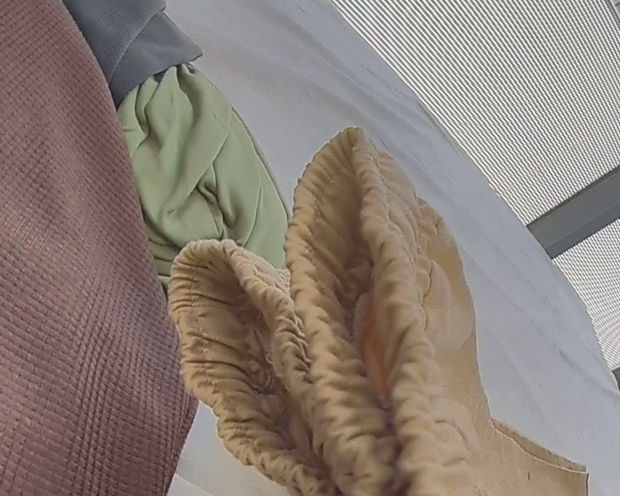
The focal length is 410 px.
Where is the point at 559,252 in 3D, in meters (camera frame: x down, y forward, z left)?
(-0.010, 1.333, -0.902)

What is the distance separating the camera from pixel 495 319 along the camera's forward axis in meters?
0.463

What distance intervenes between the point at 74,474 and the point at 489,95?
1.322 m

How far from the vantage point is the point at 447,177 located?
2.372 feet

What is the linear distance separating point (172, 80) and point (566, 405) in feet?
1.999

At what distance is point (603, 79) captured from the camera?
3.477 ft

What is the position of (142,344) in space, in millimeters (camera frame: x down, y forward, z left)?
(32, 143, 60)

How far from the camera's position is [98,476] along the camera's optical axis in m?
0.101

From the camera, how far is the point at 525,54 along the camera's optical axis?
3.468ft

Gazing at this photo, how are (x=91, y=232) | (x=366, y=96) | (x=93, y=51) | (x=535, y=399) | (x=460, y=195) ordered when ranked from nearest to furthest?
(x=91, y=232)
(x=93, y=51)
(x=535, y=399)
(x=366, y=96)
(x=460, y=195)

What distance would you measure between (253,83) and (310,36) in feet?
0.866

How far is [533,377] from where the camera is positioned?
1.477ft

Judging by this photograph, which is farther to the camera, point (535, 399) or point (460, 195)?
point (460, 195)

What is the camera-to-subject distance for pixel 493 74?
1112mm

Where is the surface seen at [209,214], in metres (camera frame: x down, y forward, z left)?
(-0.016, 0.192, 0.045)

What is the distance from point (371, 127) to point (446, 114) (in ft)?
2.667

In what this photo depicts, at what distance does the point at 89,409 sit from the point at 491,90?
1.301 m

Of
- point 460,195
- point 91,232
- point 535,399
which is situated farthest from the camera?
point 460,195

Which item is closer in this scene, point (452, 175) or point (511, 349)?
point (511, 349)

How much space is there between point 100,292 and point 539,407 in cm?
46.5

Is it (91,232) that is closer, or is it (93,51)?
(91,232)

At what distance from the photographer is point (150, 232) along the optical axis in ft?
0.579

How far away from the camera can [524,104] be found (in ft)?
3.787
